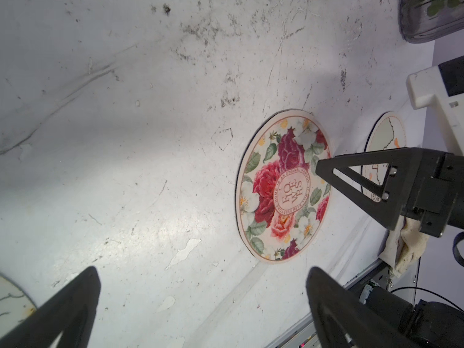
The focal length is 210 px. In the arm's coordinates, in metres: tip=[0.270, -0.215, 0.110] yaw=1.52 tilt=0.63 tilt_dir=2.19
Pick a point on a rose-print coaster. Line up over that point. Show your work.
Rose-print coaster: pixel (281, 191)
Where the gripper would land: (154, 216)
Gap right in the picture ≈ 0.154 m
Gap up in the picture ≈ 0.002 m
Picture right, in the arm's axes = (cos(yaw), sin(yaw)) = (cos(1.52), sin(1.52)) = (0.051, 0.999)
Picture up, in the arm's axes = (-sin(yaw), cos(yaw)) = (-0.999, 0.051)
Move = gap right · picture right + gap up · picture up = 0.154 · (0.051, 0.999) + 0.002 · (-0.999, 0.051) = (0.006, 0.154) m
Goal = tip + move = (0.270, -0.215) + (0.006, 0.154) = (0.276, -0.061) m
Distance to move = √(0.006² + 0.154²) = 0.154 m
Lined up before moving (within 0.02 m)? 0.154 ≥ 0.02, so no
